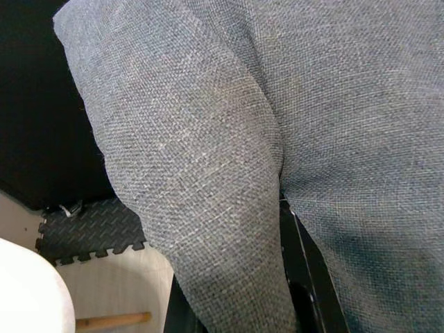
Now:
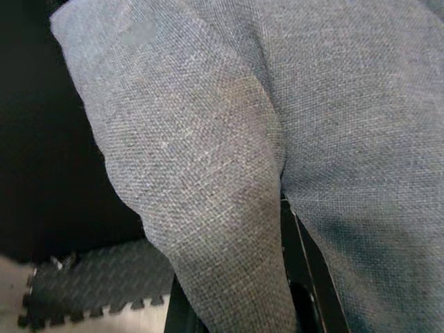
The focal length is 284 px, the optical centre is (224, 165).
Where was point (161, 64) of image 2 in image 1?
moved
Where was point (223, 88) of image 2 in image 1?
moved
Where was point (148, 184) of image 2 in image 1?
moved
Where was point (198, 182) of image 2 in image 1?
moved
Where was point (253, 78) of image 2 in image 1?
moved
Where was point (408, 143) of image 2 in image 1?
moved
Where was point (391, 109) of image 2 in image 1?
moved
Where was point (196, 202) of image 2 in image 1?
moved
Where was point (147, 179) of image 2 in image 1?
moved
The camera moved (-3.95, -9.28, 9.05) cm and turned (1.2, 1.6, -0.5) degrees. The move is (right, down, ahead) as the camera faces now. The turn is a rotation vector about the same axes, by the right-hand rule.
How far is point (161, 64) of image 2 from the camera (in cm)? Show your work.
Same point in image 1: it moved, so can't triangulate
Depth: about 7.1 cm
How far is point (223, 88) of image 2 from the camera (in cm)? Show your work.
Same point in image 1: it moved, so can't triangulate
Depth: about 6.7 cm
